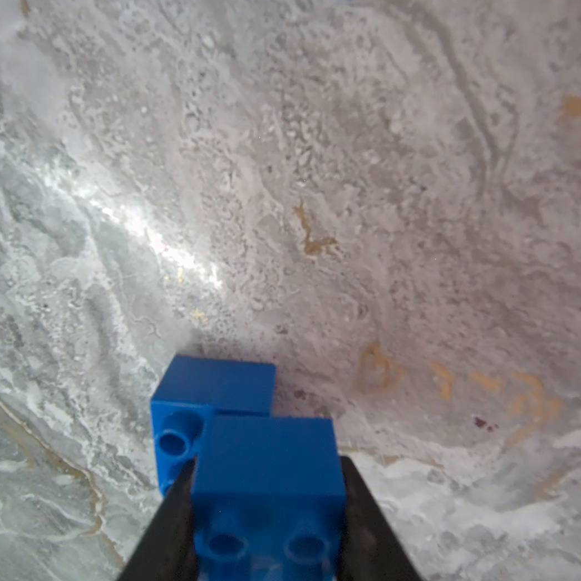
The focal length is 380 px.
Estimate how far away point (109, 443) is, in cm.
13.1
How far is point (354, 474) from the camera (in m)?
0.088
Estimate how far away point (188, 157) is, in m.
0.094
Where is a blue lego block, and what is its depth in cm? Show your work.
Location: (267, 487)
Endpoints: (193, 509), (343, 514)
Size in the image = sqrt((343 - 193)^2 + (514 - 509)^2) = 150 px
Real size: about 2.9 cm
Distance = focal length * real size / size in the image = 380 * 2.9 / 150 = 7.3 cm
